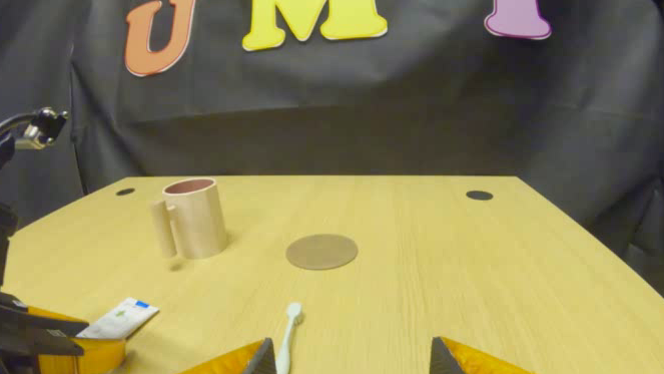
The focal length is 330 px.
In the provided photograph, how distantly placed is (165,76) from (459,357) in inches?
38.52

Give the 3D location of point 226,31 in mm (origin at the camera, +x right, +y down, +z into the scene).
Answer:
(-284, -464, 722)

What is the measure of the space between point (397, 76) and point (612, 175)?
1.953 ft

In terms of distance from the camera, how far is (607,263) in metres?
0.29

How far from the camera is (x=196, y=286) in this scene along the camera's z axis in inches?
13.61

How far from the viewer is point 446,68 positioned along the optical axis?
0.61m

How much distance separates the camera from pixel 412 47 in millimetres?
616

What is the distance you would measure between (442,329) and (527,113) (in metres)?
0.58

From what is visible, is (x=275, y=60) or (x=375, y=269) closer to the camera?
(x=375, y=269)

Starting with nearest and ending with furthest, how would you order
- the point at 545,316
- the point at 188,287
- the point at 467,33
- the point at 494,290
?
the point at 545,316
the point at 494,290
the point at 188,287
the point at 467,33

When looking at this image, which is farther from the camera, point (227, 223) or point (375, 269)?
point (227, 223)

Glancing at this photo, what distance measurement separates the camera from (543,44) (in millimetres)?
523

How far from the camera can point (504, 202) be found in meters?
0.54

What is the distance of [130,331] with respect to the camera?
0.25 metres

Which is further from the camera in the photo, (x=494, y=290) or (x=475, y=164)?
(x=475, y=164)

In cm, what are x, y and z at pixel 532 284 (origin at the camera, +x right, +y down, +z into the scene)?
(22.3, 12.3, 29.4)

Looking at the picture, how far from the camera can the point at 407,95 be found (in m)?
0.66

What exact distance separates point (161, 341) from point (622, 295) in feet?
1.64

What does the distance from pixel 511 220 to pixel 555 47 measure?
0.47 m

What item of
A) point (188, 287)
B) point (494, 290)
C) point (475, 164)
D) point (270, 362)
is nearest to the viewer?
point (270, 362)

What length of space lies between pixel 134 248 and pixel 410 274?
42.6 centimetres

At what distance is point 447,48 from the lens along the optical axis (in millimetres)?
595

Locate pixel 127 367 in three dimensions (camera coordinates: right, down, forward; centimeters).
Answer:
(-19.5, 18.3, 20.4)
